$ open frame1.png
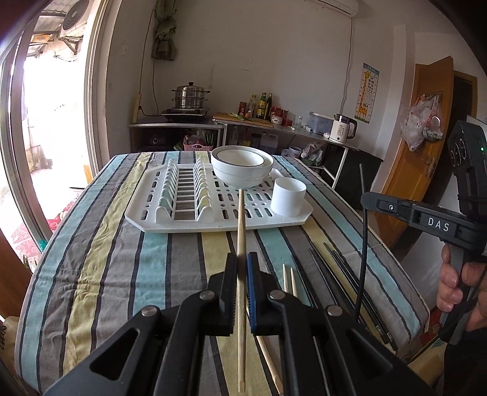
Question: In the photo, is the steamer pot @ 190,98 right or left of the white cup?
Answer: left

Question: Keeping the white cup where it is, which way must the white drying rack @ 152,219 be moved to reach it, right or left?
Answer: right

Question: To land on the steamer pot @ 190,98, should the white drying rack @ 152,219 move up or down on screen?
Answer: up

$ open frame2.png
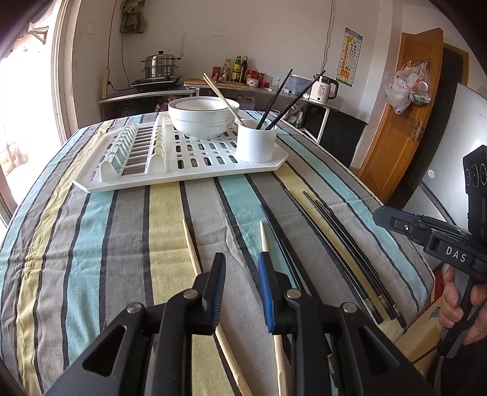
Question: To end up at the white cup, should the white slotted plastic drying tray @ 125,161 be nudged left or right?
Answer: right

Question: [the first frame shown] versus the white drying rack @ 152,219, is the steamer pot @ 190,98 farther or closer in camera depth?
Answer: farther

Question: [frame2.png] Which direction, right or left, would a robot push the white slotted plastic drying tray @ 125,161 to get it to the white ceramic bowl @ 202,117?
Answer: right

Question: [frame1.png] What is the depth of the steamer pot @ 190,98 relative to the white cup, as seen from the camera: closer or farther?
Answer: farther

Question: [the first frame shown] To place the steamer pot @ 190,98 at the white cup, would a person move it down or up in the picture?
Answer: down

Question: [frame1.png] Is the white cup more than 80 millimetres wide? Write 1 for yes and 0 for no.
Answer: 0

